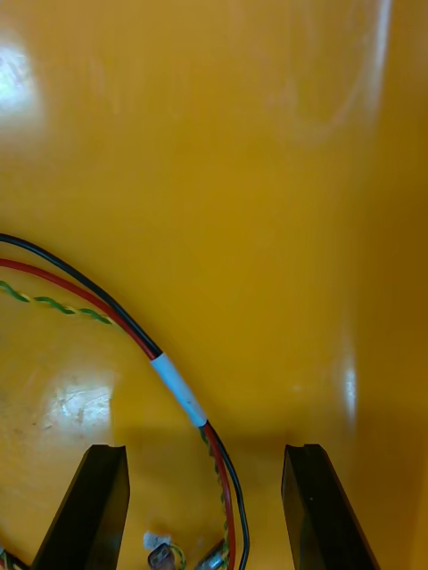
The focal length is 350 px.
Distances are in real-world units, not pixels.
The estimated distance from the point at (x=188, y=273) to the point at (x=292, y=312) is 1.1 inches.
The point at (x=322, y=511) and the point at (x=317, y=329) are 1.7 inches apart.
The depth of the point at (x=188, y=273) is 3.5 inches.
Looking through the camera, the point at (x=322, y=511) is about 3.2 inches away.
